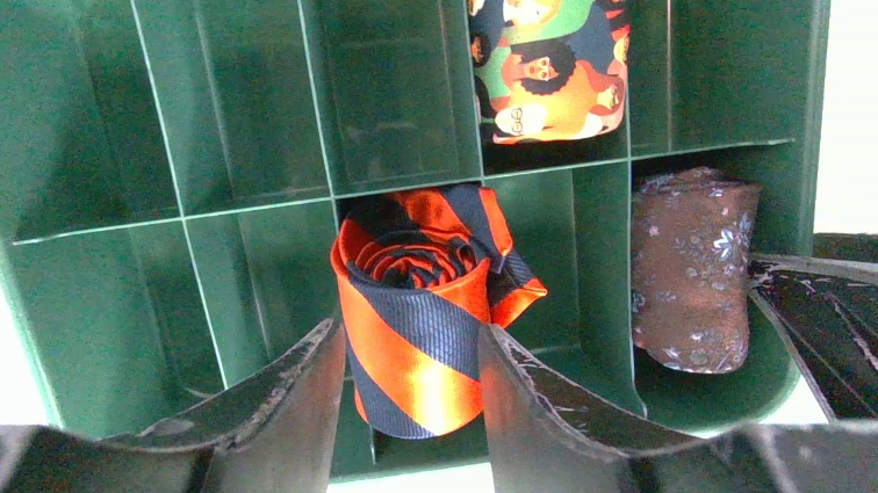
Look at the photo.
<question>If the brown roll gets towed away from the middle of the image, which side goes last, left or right?</question>
<answer>Left</answer>
<question>Is it false that the brown roll sits right of the photo's centre?</question>
<answer>No</answer>
